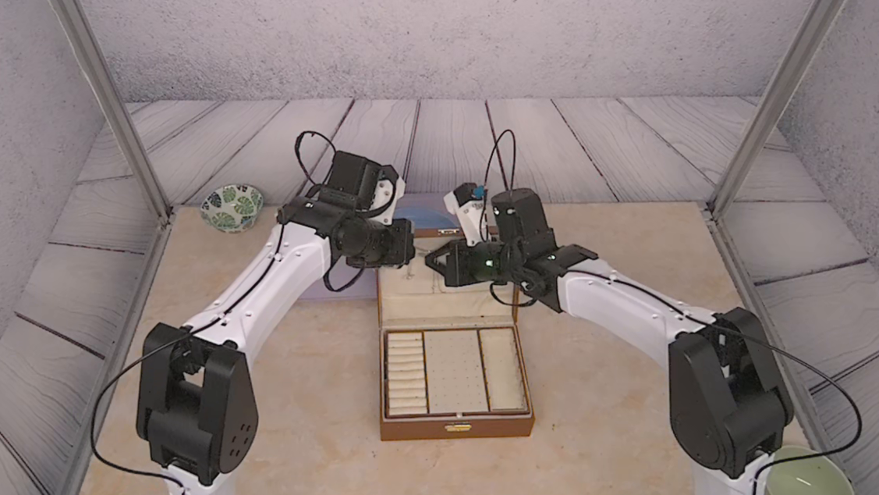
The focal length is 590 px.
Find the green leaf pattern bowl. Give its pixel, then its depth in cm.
(231, 207), 121.8 cm
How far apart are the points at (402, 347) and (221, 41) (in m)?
0.594
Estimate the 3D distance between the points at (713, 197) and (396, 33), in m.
0.756
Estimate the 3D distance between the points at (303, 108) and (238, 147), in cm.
16.7
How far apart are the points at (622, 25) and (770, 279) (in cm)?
55.7
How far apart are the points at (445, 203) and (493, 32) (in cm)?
32.6
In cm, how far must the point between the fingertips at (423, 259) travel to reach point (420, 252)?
1.2
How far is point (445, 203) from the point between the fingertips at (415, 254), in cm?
9.5
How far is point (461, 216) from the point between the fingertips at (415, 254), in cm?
9.9
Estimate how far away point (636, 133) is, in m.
1.136
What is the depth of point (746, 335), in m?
0.537
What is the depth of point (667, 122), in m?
1.116
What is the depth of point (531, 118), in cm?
110.8
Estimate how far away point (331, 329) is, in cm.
104.8
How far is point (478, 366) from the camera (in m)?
0.923
